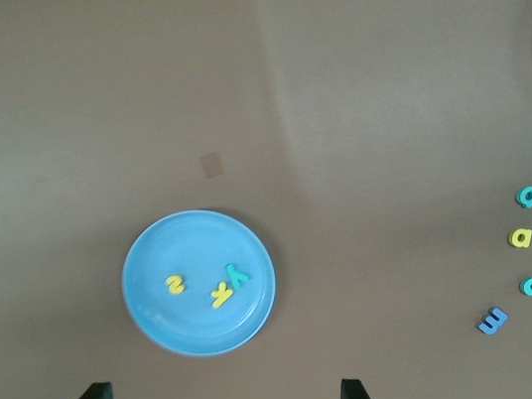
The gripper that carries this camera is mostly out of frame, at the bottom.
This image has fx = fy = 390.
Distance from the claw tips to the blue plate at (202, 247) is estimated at 354 mm.
